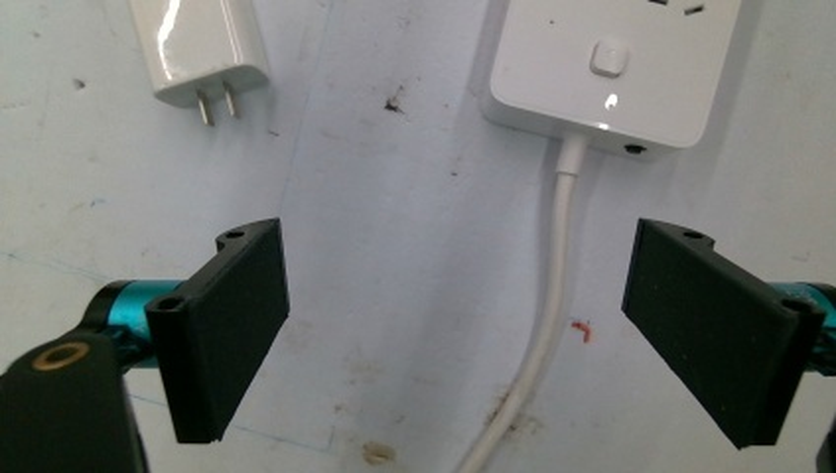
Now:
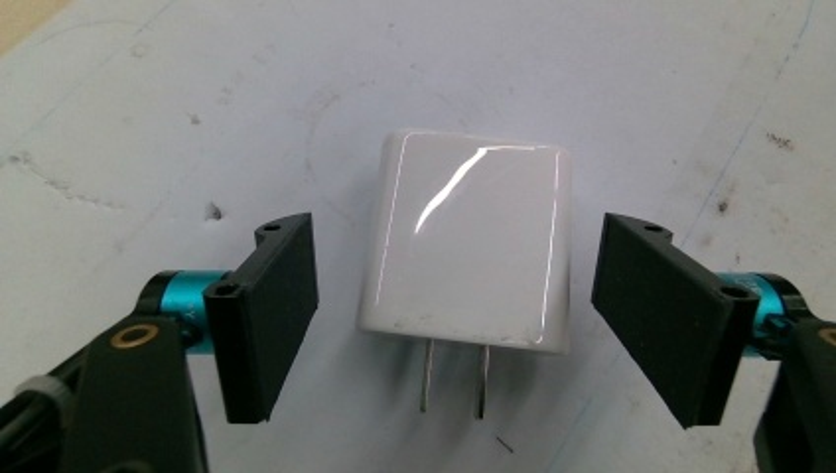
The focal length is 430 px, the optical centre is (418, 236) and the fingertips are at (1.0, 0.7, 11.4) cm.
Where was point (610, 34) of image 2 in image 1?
out of view
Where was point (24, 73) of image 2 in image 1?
out of view
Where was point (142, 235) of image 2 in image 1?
[50, 113]
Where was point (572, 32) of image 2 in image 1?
out of view
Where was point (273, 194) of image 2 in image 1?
[104, 58]
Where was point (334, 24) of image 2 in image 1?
out of view
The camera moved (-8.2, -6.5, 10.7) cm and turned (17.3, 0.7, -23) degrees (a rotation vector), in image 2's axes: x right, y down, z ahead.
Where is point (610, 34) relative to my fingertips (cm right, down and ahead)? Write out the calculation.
Match in image 1: out of view, so can't triangulate
Depth by eye ≈ 14.5 cm
Right of the camera = (x - centre x) * depth / focal length = (610 - 418) * 14.5 / 430 = 6.5 cm
Down from the camera = (y - centre y) * depth / focal length = (34 - 236) * 14.5 / 430 = -6.8 cm
From the fingertips = (right, down, depth) - fingertips = (6.5, -6.8, 14.5) - (1.0, 0.7, 11.4) = (5.5, -7.5, 3.1) cm
Would the fingertips close on that exact spot? no
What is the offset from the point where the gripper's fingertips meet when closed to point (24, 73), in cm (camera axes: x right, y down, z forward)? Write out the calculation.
Match in image 1: out of view, so can't triangulate
Depth by eye ≈ 13.8 cm
Right of the camera ≈ -12.8 cm
Down from the camera ≈ -5.3 cm
From the fingertips = (right, down, depth) - fingertips = (-12.8, -5.3, 13.8) - (1.0, 0.7, 11.4) = (-13.8, -6.0, 2.4) cm
Would the fingertips close on that exact spot? no
